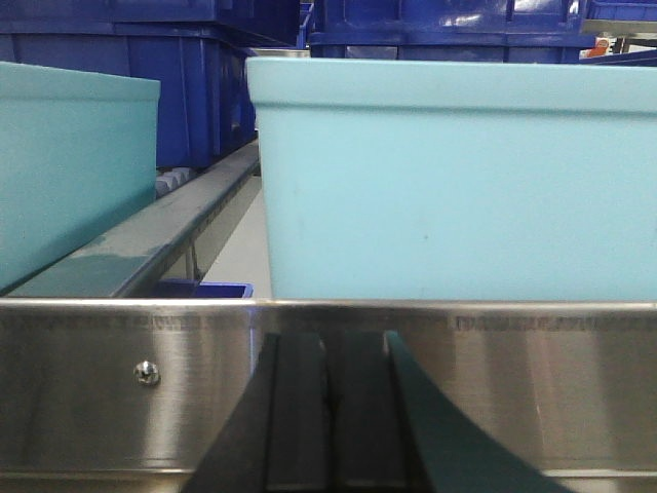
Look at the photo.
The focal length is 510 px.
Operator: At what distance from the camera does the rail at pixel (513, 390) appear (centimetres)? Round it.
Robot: approx. 21 cm
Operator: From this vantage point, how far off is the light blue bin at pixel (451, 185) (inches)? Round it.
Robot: approx. 9 in
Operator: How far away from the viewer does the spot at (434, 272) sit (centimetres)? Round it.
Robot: approx. 24 cm
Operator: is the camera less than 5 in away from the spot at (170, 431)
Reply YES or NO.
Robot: NO
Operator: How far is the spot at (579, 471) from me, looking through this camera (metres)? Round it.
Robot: approx. 0.22 m
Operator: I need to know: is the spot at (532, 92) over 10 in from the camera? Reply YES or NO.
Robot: NO
